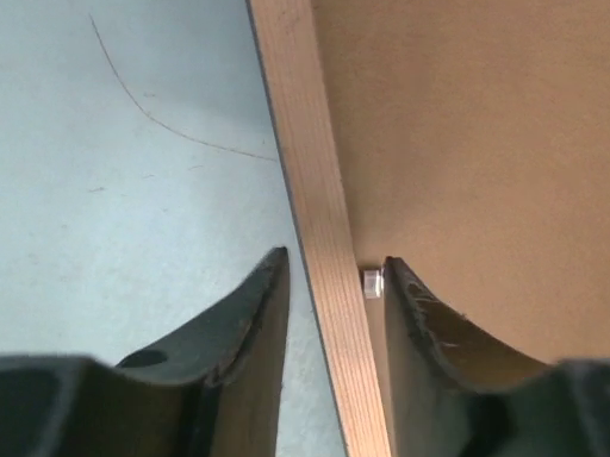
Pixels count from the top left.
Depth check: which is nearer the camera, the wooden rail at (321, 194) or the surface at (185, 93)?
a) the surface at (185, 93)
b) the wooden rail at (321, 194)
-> b) the wooden rail at (321, 194)
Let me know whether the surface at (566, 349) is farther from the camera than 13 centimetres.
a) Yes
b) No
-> a) Yes
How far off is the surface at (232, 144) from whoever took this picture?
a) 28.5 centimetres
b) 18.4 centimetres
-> b) 18.4 centimetres
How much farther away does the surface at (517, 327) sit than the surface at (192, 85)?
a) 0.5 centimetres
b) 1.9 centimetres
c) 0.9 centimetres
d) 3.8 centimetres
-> d) 3.8 centimetres
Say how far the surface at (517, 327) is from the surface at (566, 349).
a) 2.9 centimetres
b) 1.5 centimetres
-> a) 2.9 centimetres
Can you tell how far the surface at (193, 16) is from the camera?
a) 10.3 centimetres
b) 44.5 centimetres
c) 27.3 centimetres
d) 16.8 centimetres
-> d) 16.8 centimetres
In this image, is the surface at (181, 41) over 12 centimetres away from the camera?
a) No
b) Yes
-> b) Yes
